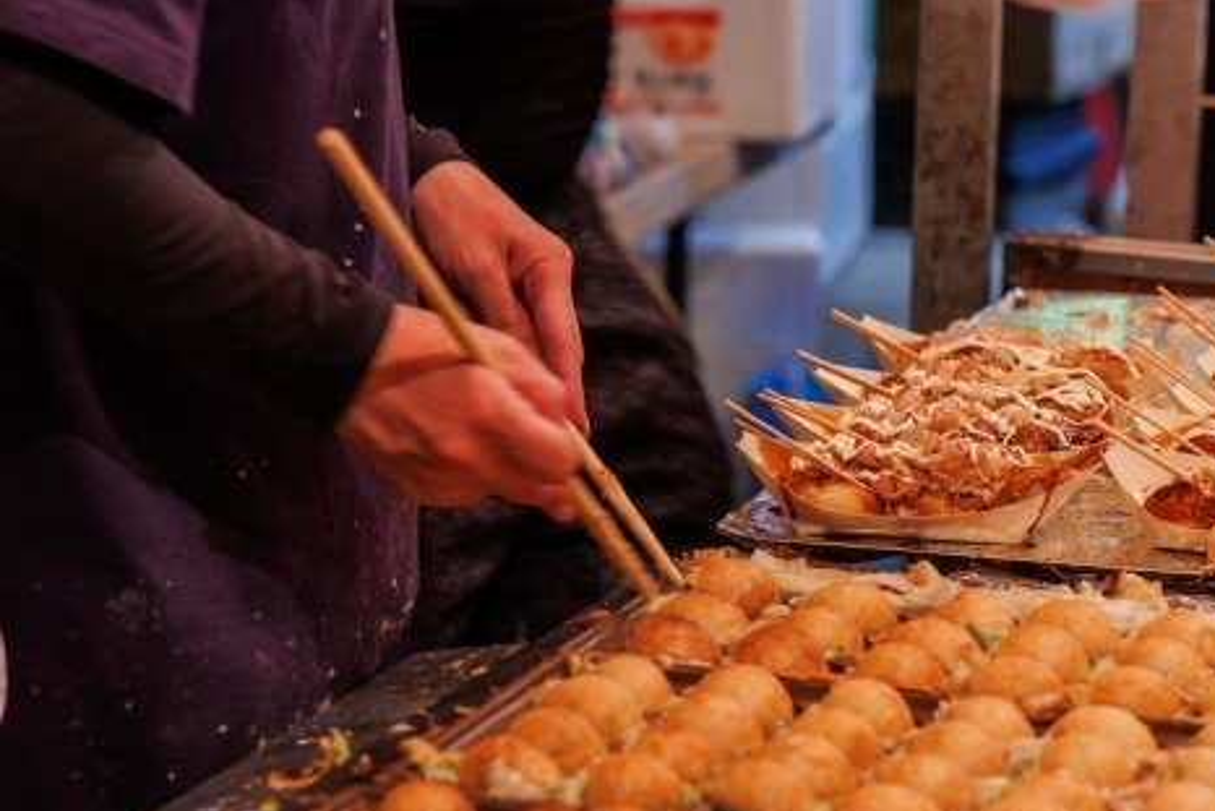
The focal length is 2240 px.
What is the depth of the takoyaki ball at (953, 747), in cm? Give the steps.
Endpoints: (915, 734), (1005, 769)
Physical span ≈ 10.2 cm
Span in pixels = √((1005 − 915)² + (769 − 734)²) = 97 px
Distance = focal length × physical span / span in pixels = 2240 × 10.2 / 97 = 235.5 cm
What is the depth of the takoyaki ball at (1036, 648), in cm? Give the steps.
Endpoints: (1001, 638), (1087, 669)
Physical span ≈ 10.9 cm
Span in pixels = √((1087 − 1001)² + (669 − 638)²) = 91 px
Distance = focal length × physical span / span in pixels = 2240 × 10.9 / 91 = 268.3 cm
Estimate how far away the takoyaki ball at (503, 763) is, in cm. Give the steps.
Endpoints: (462, 754), (562, 781)
Physical span ≈ 10.6 cm
Span in pixels = √((562 − 462)² + (781 − 754)²) = 104 px
Distance = focal length × physical span / span in pixels = 2240 × 10.6 / 104 = 228.3 cm
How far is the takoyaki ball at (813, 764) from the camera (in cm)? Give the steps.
Endpoints: (776, 734), (852, 787)
Physical span ≈ 9.5 cm
Span in pixels = √((852 − 776)² + (787 − 734)²) = 93 px
Distance = focal length × physical span / span in pixels = 2240 × 9.5 / 93 = 228.8 cm
